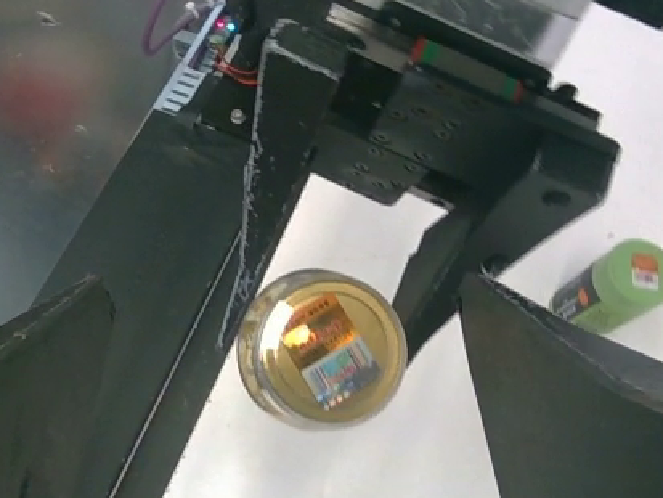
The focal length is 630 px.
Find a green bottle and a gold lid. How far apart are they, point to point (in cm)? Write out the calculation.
Green bottle: pixel (633, 277), depth ≈ 42.9 cm
Gold lid: pixel (318, 344), depth ≈ 16.0 cm
Offset in the image plane ≈ 22.9 cm
Depth offset = 42.9 − 16.0 = 26.9 cm
Straight-line distance = √(offset in the image plane² + depth offset²) = √(22.9² + 26.9²) = 35.3 cm
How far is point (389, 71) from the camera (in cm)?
17.3
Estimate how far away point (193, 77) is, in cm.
61.4
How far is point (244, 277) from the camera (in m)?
0.212
